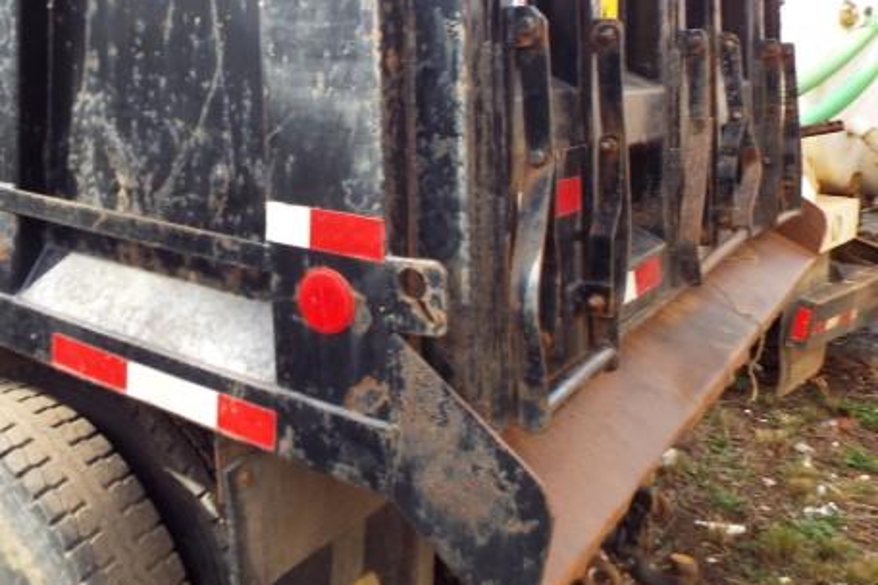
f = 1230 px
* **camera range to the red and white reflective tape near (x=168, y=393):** 1.7 m.
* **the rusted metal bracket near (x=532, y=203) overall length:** 0.5 m.
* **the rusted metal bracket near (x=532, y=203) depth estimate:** 1.6 m.
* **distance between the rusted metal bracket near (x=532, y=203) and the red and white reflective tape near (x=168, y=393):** 0.5 m.
